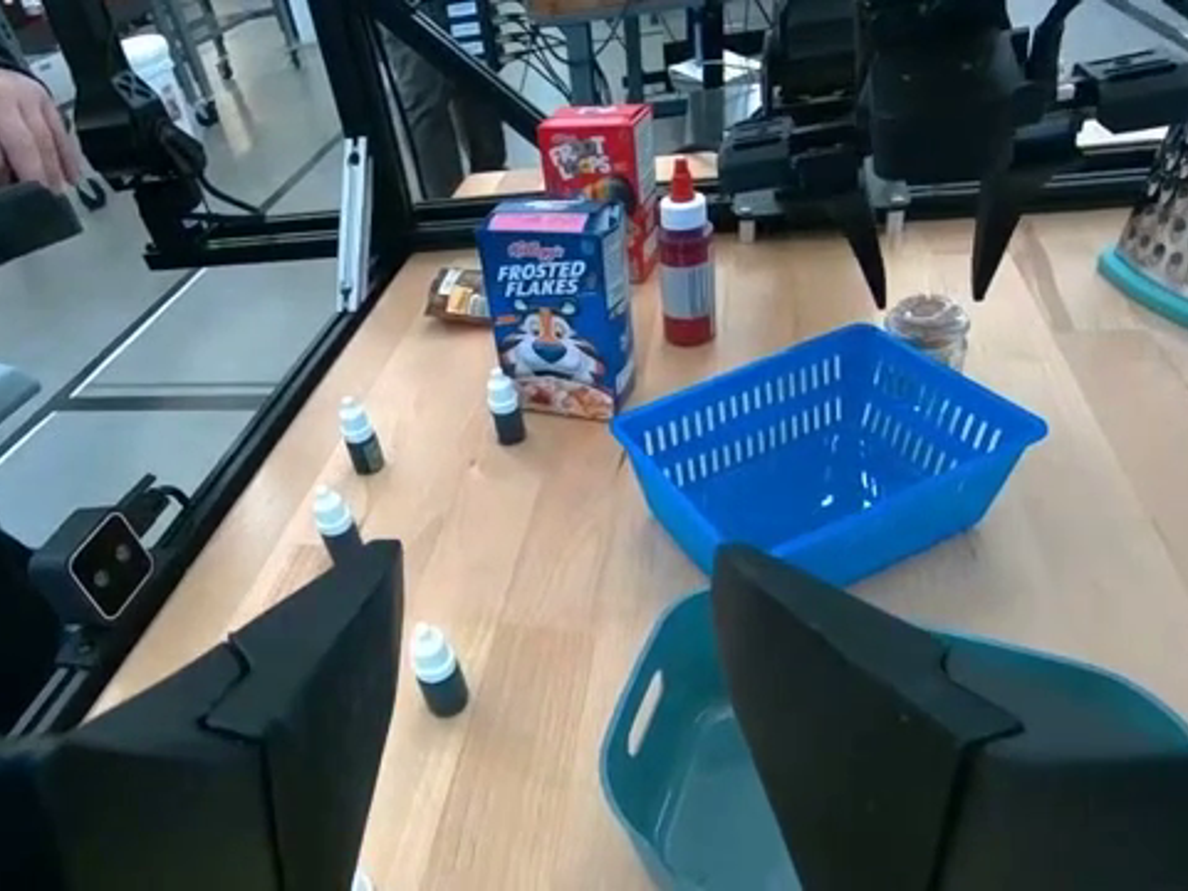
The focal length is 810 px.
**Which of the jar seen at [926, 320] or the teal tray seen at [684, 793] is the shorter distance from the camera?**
The teal tray

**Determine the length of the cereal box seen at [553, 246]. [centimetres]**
Approx. 12.6 centimetres

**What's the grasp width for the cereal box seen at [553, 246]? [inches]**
Approx. 3.1 inches

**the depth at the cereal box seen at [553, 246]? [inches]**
Approx. 16.8 inches

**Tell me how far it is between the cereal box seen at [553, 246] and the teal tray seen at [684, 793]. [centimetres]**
Approx. 27.1 centimetres

